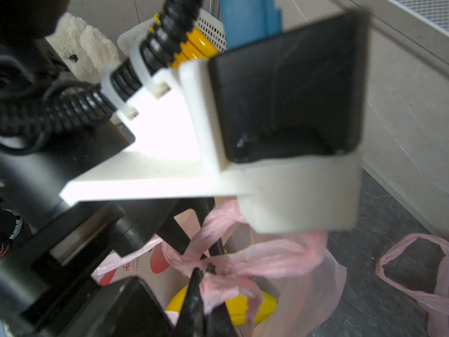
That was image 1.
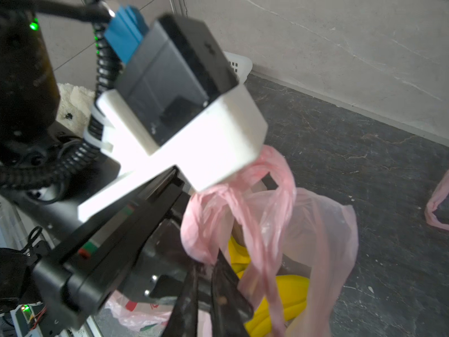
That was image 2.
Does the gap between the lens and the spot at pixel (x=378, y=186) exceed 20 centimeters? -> Yes
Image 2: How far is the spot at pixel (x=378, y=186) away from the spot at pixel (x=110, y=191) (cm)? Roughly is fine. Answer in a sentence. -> I'd say 49 centimeters.
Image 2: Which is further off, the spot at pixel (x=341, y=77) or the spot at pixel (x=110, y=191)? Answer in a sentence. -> It's the spot at pixel (x=341, y=77).
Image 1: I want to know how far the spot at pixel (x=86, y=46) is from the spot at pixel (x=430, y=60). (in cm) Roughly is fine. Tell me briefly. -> ~60 centimeters
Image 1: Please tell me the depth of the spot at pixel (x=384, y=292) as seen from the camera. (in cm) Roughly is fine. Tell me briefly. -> 41 centimeters or so.
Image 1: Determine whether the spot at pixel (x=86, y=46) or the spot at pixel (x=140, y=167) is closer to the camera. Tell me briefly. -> Looks like the spot at pixel (x=140, y=167).
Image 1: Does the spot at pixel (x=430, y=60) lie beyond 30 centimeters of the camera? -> Yes
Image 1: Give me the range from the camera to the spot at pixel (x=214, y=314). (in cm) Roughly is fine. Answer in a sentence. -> It's 6 centimeters away.
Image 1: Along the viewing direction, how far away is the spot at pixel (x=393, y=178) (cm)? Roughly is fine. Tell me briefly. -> Approximately 51 centimeters.
